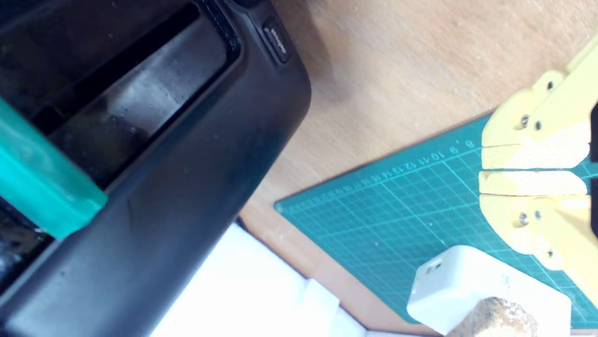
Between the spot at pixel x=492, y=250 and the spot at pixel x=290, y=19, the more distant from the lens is the spot at pixel x=492, y=250.
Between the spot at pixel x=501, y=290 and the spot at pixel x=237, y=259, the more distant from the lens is the spot at pixel x=237, y=259.
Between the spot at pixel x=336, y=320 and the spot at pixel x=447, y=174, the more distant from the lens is the spot at pixel x=336, y=320.
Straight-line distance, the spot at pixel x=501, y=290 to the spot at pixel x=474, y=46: 9.9 inches.
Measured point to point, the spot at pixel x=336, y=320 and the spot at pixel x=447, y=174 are 18.7 inches apart.
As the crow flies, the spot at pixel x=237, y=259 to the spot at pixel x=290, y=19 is 17.0 inches.
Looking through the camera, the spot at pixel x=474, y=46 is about 9.0 inches away.
